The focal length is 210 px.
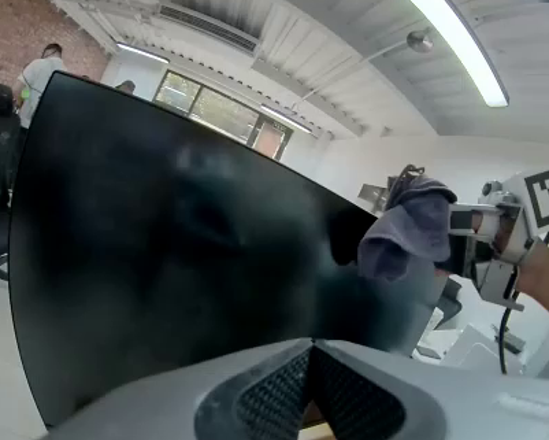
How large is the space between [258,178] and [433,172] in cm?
288.1

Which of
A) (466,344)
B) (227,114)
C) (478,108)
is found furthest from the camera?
(227,114)

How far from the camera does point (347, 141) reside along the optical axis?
4.281 metres

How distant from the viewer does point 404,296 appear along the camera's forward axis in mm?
271

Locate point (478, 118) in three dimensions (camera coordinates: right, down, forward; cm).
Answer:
(229.3, -127.6, 161.9)

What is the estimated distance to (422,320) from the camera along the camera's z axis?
317 mm

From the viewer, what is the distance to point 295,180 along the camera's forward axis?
180 mm

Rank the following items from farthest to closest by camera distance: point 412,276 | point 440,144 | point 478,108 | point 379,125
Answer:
point 379,125 > point 440,144 > point 478,108 > point 412,276

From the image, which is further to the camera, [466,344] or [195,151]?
[466,344]

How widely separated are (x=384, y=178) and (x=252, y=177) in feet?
10.763

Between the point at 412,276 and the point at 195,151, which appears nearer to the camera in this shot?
the point at 195,151

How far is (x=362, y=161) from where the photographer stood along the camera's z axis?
355.8 centimetres

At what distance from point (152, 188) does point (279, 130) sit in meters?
5.655

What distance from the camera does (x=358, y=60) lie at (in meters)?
2.102

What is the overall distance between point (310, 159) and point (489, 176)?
4.192 m

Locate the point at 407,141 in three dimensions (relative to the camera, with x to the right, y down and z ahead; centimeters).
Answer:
(199.2, -125.9, 272.2)

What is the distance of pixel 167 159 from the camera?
143 millimetres

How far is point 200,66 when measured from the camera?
13.741 ft

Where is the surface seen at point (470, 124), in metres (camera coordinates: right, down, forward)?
(2.314, -1.263, 1.770)

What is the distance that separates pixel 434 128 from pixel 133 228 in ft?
10.417

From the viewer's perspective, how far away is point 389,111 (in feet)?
9.103

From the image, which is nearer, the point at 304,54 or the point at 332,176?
the point at 304,54

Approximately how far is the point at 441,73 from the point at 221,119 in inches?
183.91
